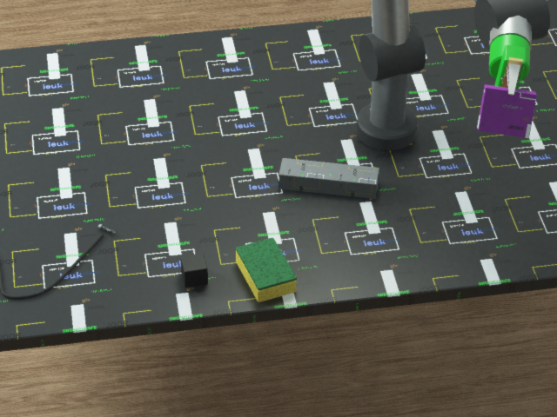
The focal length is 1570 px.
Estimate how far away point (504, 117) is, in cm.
244.6
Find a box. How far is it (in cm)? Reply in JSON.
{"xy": [328, 178], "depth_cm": 284.6}
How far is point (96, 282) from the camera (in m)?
2.695
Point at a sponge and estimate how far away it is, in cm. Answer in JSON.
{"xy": [265, 269], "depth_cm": 267.2}
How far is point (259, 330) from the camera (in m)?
3.462
